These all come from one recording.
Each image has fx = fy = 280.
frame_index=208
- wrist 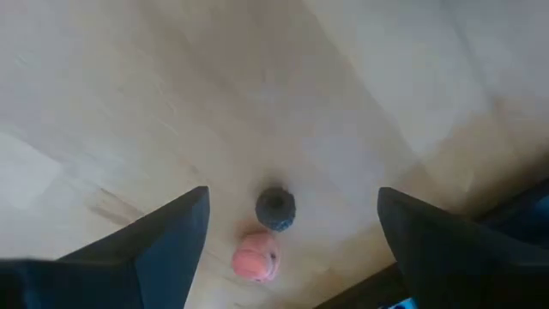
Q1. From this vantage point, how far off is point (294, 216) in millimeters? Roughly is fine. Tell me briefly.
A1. The camera is 164 millimetres from point (294, 216).

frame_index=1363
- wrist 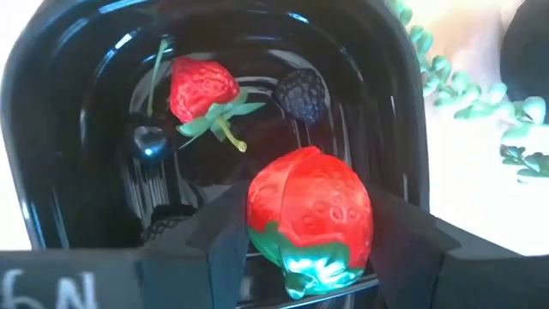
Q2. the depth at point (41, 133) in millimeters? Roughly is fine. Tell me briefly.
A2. 100 millimetres from the camera.

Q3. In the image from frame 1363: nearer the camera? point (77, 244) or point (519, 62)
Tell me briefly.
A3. Point (77, 244), it seems.

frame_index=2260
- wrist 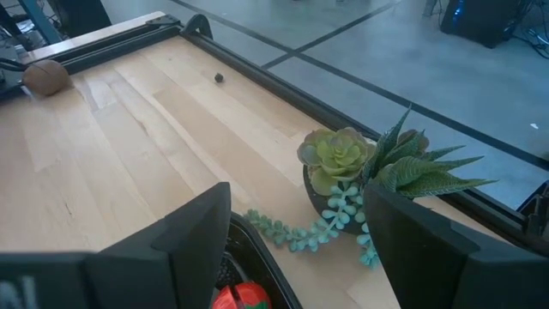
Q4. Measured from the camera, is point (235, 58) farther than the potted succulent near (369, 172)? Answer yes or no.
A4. Yes

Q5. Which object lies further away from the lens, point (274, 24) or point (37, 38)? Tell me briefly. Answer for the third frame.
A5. Looks like point (274, 24).

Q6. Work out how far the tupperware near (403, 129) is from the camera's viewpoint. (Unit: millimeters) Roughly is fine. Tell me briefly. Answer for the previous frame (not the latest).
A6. Looks like 114 millimetres.

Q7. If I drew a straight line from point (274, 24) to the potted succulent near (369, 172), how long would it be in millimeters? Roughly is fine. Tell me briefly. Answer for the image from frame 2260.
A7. They're about 2721 millimetres apart.

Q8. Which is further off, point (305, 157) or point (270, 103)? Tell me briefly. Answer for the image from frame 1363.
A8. Looks like point (270, 103).

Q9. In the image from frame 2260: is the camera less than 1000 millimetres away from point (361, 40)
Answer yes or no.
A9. No

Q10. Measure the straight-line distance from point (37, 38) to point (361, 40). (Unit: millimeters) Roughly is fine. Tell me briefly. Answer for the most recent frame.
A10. Close to 2516 millimetres.

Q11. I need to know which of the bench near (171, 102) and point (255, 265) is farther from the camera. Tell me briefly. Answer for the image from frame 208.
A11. The more distant is point (255, 265).

